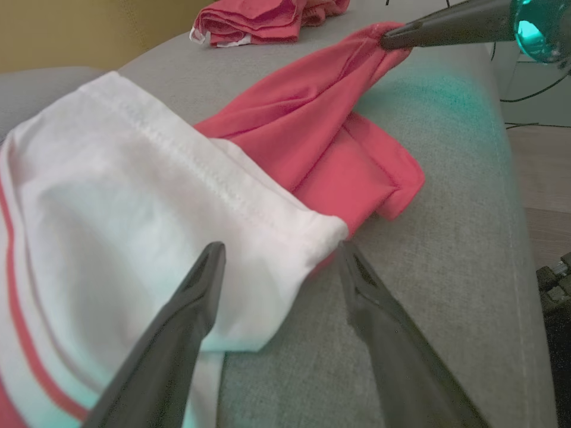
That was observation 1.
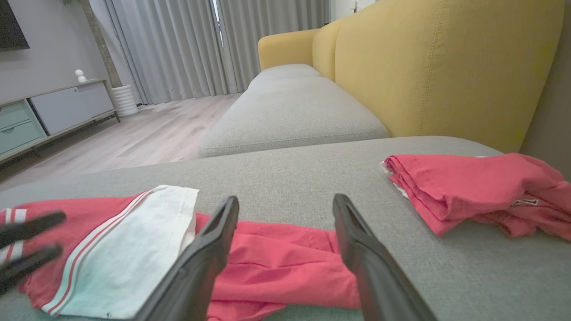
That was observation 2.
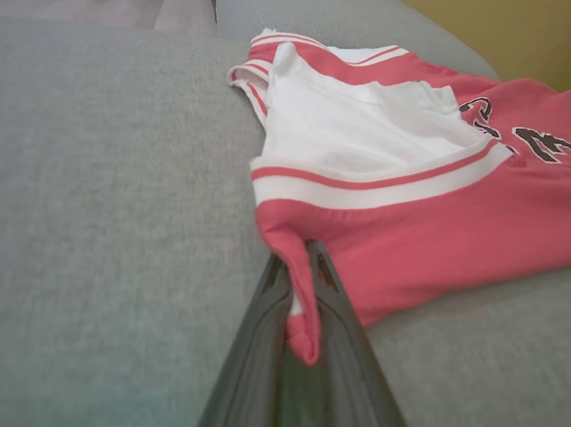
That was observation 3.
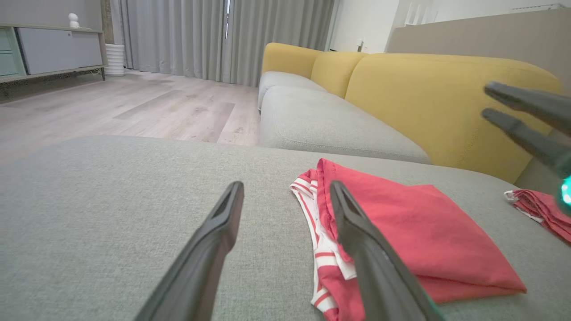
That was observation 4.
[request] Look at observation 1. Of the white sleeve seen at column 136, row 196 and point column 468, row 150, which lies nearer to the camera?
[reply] The white sleeve seen at column 136, row 196 sits closer.
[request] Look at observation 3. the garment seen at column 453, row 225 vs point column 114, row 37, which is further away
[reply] Point column 114, row 37 lies farther out.
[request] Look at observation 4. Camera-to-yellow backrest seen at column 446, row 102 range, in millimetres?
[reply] About 742mm.
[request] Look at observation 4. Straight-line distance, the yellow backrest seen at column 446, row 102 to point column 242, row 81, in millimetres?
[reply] Approximately 3212mm.
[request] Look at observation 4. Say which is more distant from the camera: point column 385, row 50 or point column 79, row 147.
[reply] Point column 385, row 50 is deeper.
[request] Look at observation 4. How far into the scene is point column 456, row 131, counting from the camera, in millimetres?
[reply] I'd estimate 692mm.
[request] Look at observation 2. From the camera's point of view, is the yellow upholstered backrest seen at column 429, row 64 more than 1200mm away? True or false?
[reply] False.
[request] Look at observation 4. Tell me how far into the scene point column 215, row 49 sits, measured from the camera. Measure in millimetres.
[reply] Around 3216mm.
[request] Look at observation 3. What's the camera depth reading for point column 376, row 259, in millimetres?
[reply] Close to 108mm.
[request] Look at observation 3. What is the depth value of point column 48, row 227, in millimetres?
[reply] That's 97mm.
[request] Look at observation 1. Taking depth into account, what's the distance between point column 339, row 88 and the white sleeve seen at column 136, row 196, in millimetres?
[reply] Approximately 129mm.
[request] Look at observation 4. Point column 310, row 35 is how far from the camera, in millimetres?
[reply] It's 3239mm away.
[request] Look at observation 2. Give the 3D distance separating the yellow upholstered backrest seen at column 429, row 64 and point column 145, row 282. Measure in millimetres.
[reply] The distance is about 633mm.
